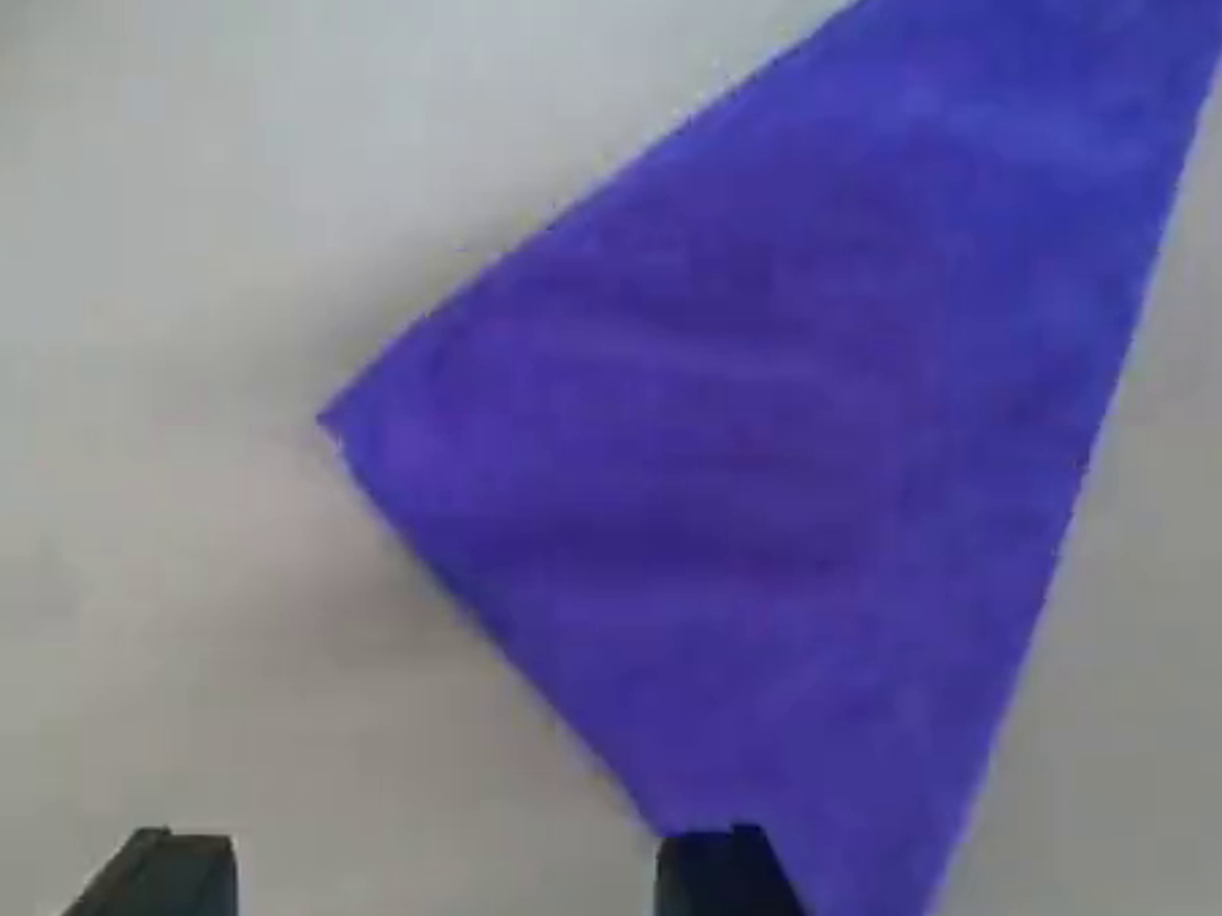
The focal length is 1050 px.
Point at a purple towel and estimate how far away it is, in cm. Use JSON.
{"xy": [738, 451], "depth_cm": 28.2}
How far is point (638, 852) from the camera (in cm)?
32.8
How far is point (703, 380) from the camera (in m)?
0.276
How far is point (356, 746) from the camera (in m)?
0.318
